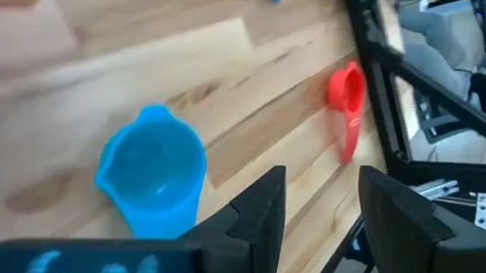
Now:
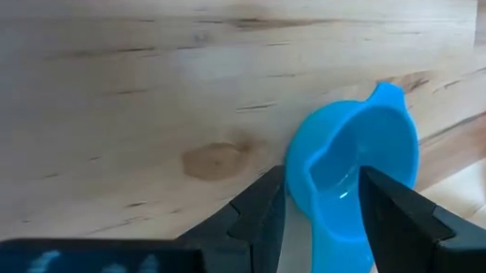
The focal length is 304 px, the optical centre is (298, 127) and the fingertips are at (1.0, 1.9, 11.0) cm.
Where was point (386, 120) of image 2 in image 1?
[161, 129]
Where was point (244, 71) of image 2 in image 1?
[39, 129]
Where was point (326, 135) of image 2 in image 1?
[108, 154]
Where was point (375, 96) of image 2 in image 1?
[140, 118]
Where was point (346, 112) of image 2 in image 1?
[120, 135]
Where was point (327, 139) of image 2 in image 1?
[108, 157]
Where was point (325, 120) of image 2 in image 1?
[112, 143]
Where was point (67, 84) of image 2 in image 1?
out of view
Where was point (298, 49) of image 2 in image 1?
[83, 99]
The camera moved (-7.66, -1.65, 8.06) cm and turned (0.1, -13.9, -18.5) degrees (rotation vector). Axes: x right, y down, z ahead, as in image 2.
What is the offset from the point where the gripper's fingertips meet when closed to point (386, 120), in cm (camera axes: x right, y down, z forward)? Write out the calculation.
In image 1: (161, 129)
Lens distortion: small
Without the rotation = (161, 129) rotated by (-0.1, 13.9, 18.5) degrees = (247, 100)
Parallax in x = 247 − 386 = -139 px
Pixels from centre = 247 − 298 = -51 px
Depth = (focal length × move right − pixels from centre × move ahead) / parallax = (304 × (-7.66) − (-51) × 8.06) / (-139) = (-2328.64 − (-411.06)) / (-139) = -1917.58 / (-139) = 13.8 cm
Right of the camera = (x − centre x) × depth / focal length = (386 − 298) × 13.8 / 304 = 4.0 cm
Down from the camera = (y − centre y) × depth / focal length = (120 − 127) × 13.8 / 304 = -0.3 cm
Offset = (right, down, depth) − fingertips = (4.0, -0.3, 13.8) − (1.0, 1.9, 11.0) = (3.0, -2.2, 2.8) cm
Would closing now pinch that exact spot? no
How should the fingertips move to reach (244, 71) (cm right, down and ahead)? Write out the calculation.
In image 1: (39, 129)
Lens distortion: small
Without the rotation = (39, 129) rotated by (-0.1, 13.9, 18.5) degrees = (155, 70)
Parallax in x = 155 − 244 = -89 px
Pixels from centre = 155 − 298 = -143 px
Depth = (focal length × move right − pixels from centre × move ahead) / parallax = (304 × (-7.66) − (-143) × 8.06) / (-89) = (-2328.64 − (-1152.58)) / (-89) = -1176.06 / (-89) = 13.2 cm
Right of the camera = (x − centre x) × depth / focal length = (244 − 298) × 13.2 / 304 = -2.3 cm
Down from the camera = (y − centre y) × depth / focal length = (71 − 127) × 13.2 / 304 = -2.4 cm
Offset = (right, down, depth) − fingertips = (-2.3, -2.4, 13.2) − (1.0, 1.9, 11.0) = (-3.3, -4.3, 2.2) cm
Would closing now pinch that exact spot? no
